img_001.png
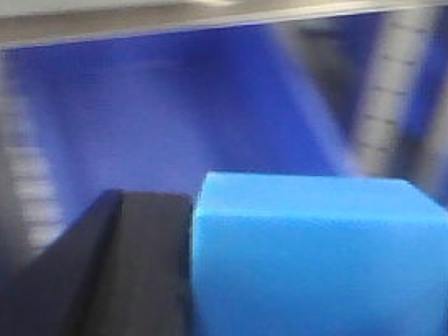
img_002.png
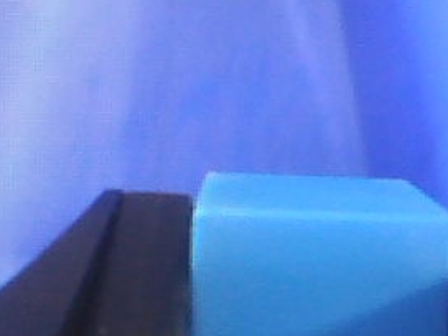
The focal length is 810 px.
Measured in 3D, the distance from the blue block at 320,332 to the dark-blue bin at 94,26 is 447mm.
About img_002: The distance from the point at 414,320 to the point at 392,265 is 7mm.
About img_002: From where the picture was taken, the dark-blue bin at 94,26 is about 525mm away.
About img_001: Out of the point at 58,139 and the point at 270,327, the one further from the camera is the point at 58,139.
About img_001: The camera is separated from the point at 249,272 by 105mm.
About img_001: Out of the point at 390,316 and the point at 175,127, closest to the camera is the point at 390,316.
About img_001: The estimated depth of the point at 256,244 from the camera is 104mm.
